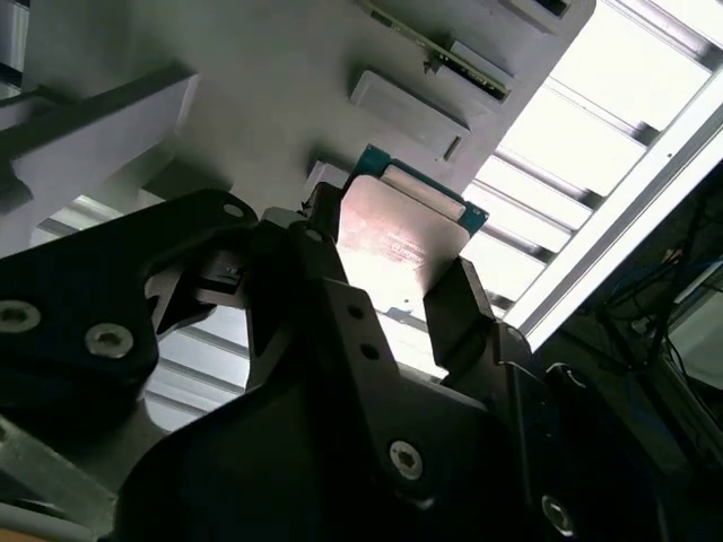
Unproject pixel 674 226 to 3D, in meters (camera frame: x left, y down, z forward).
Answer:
(-0.797, -0.104, 1.121)

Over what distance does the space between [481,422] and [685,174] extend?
0.219 m

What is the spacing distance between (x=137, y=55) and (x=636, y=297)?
1293mm

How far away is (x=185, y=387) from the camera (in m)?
0.337

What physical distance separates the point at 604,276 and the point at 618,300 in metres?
1.040

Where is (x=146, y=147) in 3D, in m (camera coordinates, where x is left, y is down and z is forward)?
(0.093, -0.052, 0.193)

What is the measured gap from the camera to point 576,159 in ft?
0.753

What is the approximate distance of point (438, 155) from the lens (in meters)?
0.212

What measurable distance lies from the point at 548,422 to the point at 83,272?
0.295ft

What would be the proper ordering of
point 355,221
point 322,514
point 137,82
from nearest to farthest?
point 322,514, point 355,221, point 137,82

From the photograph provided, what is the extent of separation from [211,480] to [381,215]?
100 millimetres

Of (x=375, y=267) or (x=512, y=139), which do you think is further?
(x=512, y=139)

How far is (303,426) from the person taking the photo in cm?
7.1

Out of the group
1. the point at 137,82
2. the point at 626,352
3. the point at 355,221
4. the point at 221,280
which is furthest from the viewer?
the point at 626,352

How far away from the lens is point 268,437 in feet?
0.217

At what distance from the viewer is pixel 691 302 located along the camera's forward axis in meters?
1.113

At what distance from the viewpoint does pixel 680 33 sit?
0.197 meters

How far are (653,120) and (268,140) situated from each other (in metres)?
0.191

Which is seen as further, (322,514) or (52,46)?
(52,46)

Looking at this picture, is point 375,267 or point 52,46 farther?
point 52,46

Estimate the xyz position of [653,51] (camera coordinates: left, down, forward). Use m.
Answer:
(-0.133, -0.098, 0.201)

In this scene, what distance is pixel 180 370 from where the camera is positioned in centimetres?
32.7

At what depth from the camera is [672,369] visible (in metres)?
1.022
